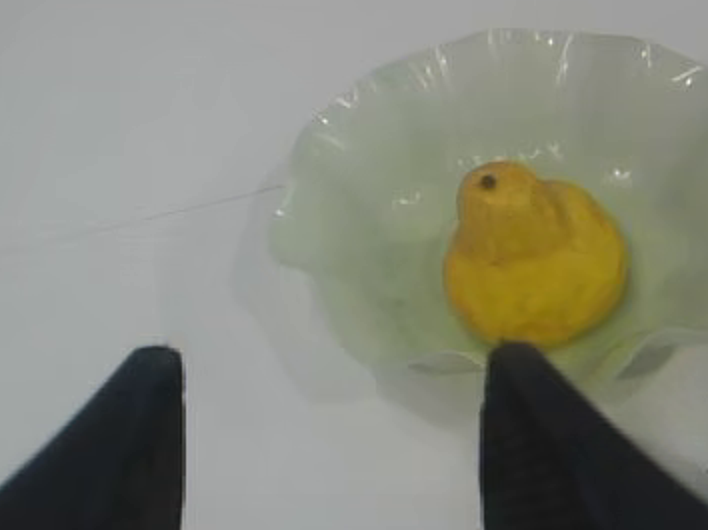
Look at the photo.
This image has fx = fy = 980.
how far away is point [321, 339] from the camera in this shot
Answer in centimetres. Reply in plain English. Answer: It's 45 cm away.
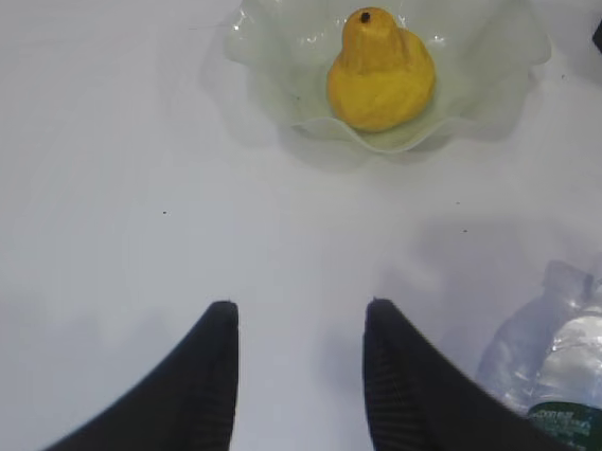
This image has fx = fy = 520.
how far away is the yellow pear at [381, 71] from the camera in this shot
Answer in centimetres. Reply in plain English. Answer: It's 33 cm away.
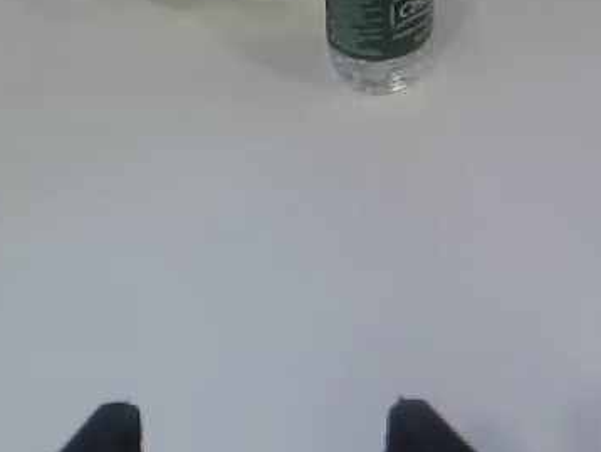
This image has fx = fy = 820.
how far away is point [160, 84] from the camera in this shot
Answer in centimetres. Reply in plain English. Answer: It's 51 cm away.
